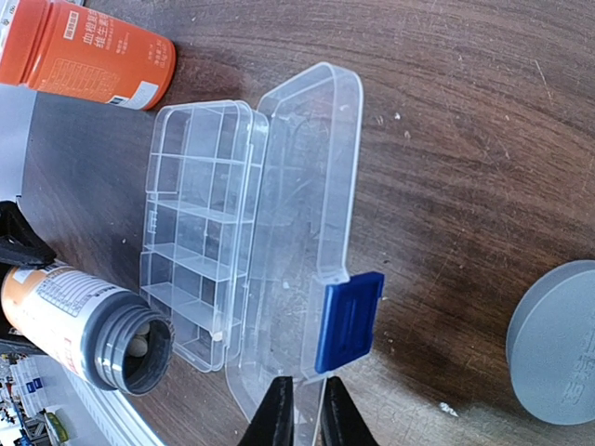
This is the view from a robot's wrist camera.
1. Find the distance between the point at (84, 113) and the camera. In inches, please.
10.2 inches
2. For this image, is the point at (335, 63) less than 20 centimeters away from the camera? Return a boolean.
True
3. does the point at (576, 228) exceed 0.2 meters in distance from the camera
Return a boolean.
False
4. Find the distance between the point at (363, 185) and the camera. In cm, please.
11.4 centimeters
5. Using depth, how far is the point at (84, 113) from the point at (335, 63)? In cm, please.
28.0 centimeters
